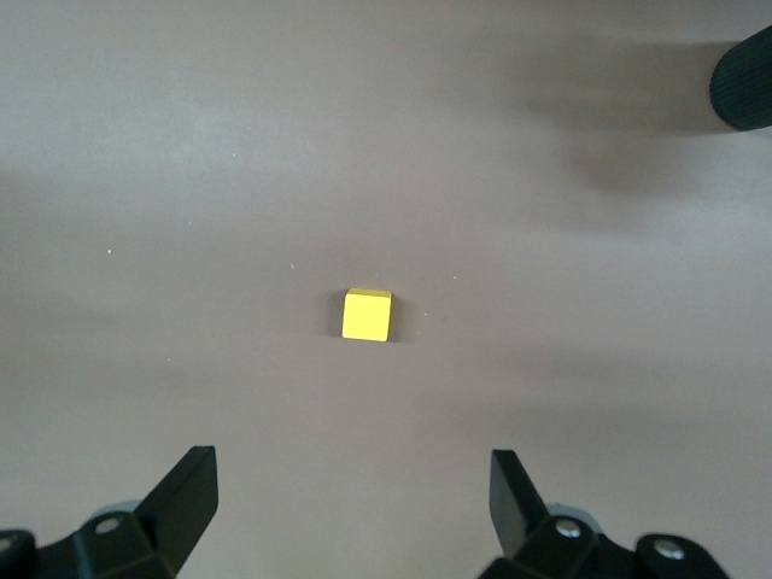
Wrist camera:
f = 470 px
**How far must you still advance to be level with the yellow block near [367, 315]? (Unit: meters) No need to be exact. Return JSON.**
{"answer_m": 0.34}

